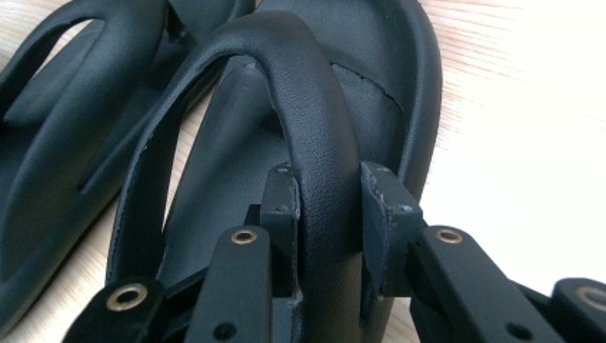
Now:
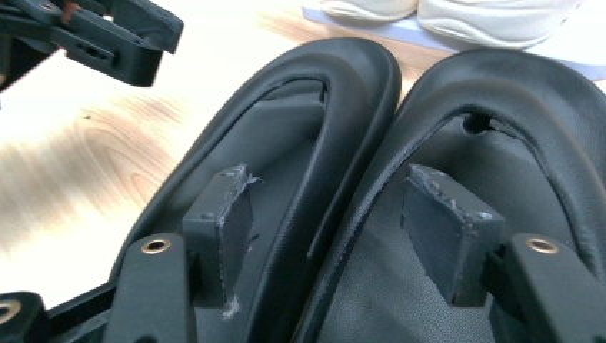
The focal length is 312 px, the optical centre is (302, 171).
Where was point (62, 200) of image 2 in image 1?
out of view
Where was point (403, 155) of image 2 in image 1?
[173, 95]
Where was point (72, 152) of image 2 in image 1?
out of view
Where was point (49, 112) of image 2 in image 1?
out of view
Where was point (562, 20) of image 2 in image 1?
out of view
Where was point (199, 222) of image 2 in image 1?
moved
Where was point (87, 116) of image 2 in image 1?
out of view
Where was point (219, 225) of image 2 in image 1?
moved
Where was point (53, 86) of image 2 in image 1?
out of view
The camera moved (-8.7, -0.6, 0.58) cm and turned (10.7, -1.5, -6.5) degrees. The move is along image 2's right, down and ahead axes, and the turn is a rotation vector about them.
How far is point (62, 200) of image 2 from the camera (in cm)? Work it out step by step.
In image 1: out of view, so can't triangulate
Estimated depth ≈ 23.9 cm
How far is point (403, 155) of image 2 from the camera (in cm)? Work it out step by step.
In image 1: (173, 95)
Lens distortion: small
With the camera's turn undone = (173, 95) rotated by (-10.7, 1.5, 6.5) degrees = (192, 142)
Parallax in x = 192 − 403 = -211 px
Pixels from centre = 192 − 302 = -110 px
Depth = (focal length × move right − pixels from centre × move ahead) ÷ parallax = (312 × (-8.7) − (-110) × 0.58) ÷ (-211) = (-2714.4 − (-63.8)) ÷ (-211) = -2650.6 ÷ (-211) = 12.6 cm
